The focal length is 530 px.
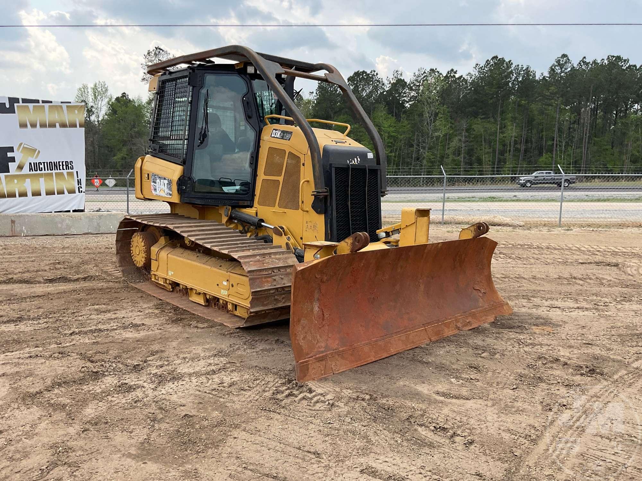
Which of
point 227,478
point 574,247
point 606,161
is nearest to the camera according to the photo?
point 227,478

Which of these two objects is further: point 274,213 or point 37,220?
point 37,220

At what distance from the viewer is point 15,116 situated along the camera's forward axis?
12.1 m

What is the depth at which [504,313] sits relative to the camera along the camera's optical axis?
614 centimetres

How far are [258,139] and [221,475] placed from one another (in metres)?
3.96

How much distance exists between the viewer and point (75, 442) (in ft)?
10.6

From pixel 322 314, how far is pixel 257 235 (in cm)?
188

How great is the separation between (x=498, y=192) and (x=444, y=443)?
25198mm

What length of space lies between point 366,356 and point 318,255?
0.97 metres

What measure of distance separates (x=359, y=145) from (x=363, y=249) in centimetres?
140

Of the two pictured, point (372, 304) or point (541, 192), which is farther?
point (541, 192)

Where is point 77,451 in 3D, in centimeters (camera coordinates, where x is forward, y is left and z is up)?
(312, 145, -125)

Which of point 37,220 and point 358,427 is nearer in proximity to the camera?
point 358,427

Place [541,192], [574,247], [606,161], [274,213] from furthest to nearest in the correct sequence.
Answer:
[606,161], [541,192], [574,247], [274,213]

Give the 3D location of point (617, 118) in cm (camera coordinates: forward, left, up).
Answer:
(5838, -3295, 1360)

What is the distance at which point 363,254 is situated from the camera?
469cm

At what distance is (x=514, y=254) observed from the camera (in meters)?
10.5

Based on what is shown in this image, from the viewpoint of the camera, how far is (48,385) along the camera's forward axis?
4.06 meters

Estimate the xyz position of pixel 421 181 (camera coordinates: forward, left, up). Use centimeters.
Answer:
(3003, -575, 336)

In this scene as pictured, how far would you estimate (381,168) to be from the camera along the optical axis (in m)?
6.11

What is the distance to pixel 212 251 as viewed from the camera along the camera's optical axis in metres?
6.12

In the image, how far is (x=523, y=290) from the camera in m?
7.54

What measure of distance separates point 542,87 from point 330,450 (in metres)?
65.4
